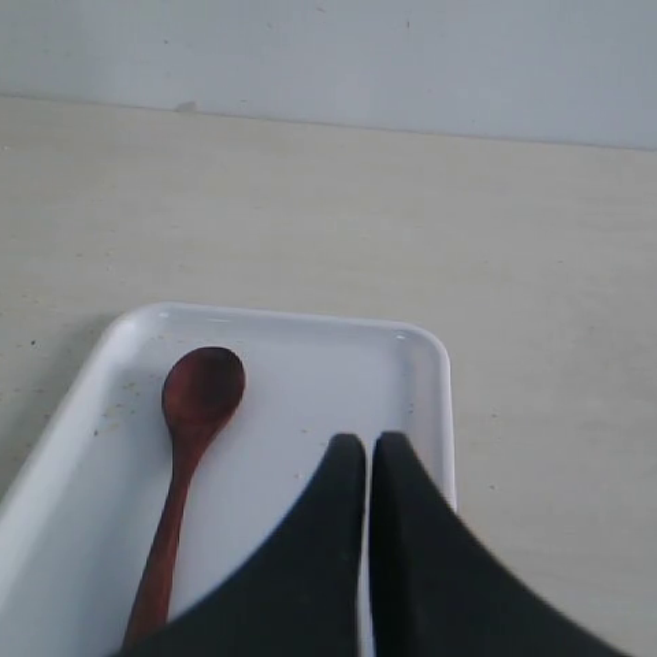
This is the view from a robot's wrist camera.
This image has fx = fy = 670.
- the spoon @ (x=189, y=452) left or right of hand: left
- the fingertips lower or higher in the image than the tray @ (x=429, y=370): lower
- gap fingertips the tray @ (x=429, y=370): 0.288 m
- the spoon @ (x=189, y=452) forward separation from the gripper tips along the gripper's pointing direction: 0.182 m
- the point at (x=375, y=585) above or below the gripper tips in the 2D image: below
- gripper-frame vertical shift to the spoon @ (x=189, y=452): 0.112 m down
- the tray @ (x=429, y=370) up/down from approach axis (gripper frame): 0.109 m down
